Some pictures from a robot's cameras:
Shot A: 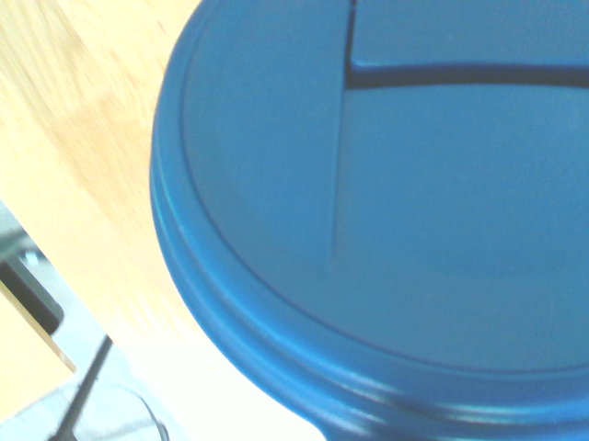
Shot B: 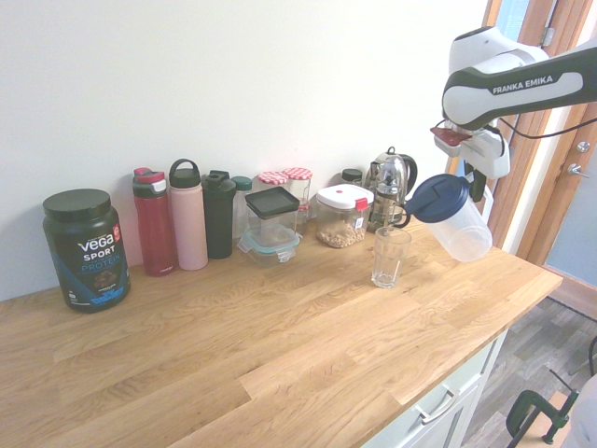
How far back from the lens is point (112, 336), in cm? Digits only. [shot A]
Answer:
40.7
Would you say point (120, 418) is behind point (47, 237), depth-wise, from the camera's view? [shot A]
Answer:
yes
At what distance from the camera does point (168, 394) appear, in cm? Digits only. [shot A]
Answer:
42.5
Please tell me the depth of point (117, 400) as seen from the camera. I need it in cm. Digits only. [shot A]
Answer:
165.5
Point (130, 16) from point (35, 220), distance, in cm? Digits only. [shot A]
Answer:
14.9
